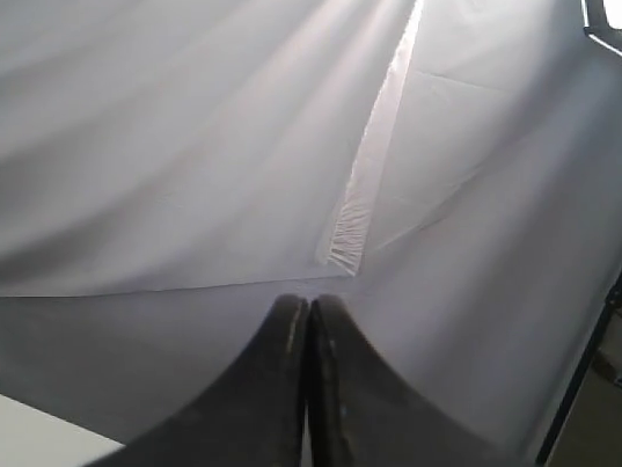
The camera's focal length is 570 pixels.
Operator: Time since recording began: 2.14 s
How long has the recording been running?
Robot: 2.14 seconds
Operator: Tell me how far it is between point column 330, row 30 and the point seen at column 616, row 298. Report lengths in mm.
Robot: 759 millimeters
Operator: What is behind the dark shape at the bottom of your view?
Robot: A pale grey sheet hangs behind the dark shape.
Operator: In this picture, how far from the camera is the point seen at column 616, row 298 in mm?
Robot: 1138 millimeters
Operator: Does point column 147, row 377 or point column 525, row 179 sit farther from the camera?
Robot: point column 147, row 377
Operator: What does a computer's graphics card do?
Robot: It processes and renders images so that they can be shown on a display.
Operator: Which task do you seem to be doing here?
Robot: No particular task is clear, as no object is visibly being handled.
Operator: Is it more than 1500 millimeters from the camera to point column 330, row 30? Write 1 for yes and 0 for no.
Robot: 0
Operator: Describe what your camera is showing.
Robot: A large, softly creased pale grey sheet with a lighter strip fills most of the view, with a blurry dark pointed shape in front of it at the bottom.
